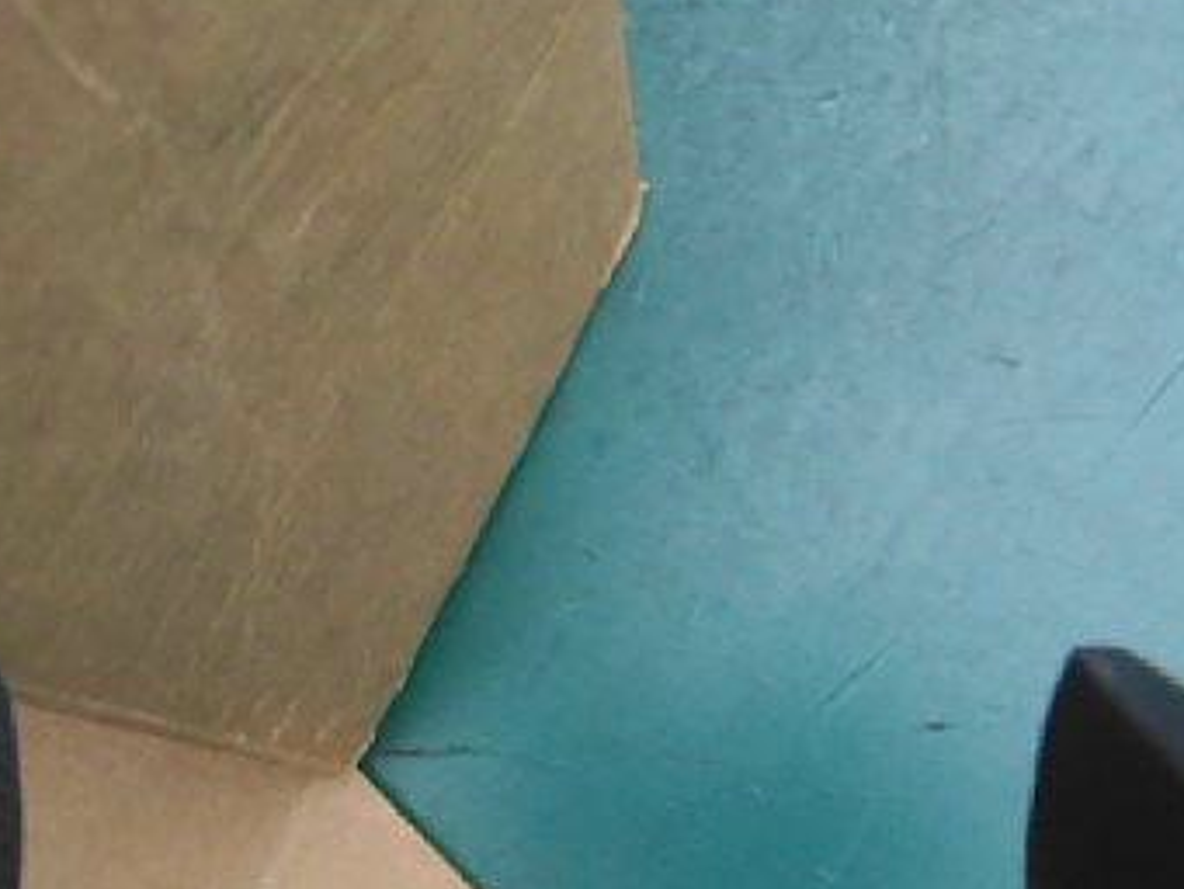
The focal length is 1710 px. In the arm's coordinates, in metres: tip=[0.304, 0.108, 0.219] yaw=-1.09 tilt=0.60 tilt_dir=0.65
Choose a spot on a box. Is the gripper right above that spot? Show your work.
Box: pixel (19, 189)
Where the gripper would land: (610, 746)
Offset right in the image ≈ -0.029 m
Offset up in the image ≈ 0.035 m
Image right, in the arm's axes = (cos(yaw), sin(yaw)) = (cos(-1.09), sin(-1.09)) = (0.462, -0.887)
Image up, in the arm's axes = (-sin(yaw), cos(yaw)) = (0.887, 0.462)
Move = offset right * image right + offset up * image up = -0.029 * (0.462, -0.887) + 0.035 * (0.887, 0.462) = (0.018, 0.042) m
New position = tip + move = (0.304, 0.108) + (0.018, 0.042) = (0.322, 0.150) m
Length of the move = sqrt(0.018^2 + 0.042^2) = 0.046 m
Lined up (within 0.02 m)? 0.046 >= 0.02, so no
